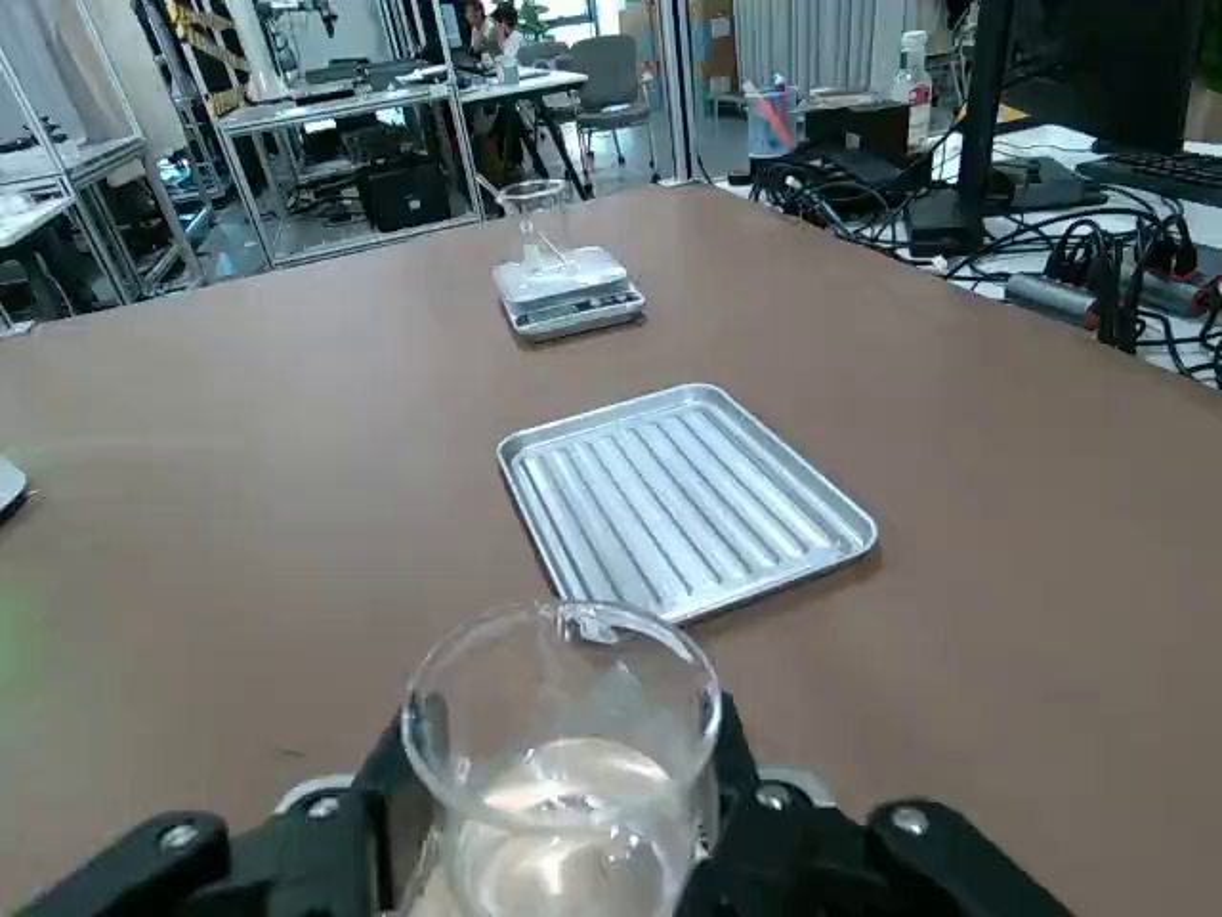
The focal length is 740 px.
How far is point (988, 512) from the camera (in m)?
0.472
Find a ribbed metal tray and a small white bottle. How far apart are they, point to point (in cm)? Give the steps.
Ribbed metal tray: pixel (663, 505), depth ≈ 51.8 cm
Small white bottle: pixel (913, 86), depth ≈ 129.1 cm
Gap in the image plane ≈ 84.8 cm
Depth gap = 129.1 - 51.8 = 77.3 cm
Straight-line distance = sqrt(gap in the image plane^2 + depth gap^2) = sqrt(84.8^2 + 77.3^2) = 114.7 cm
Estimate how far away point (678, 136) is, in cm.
131.9
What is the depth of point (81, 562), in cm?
56.3
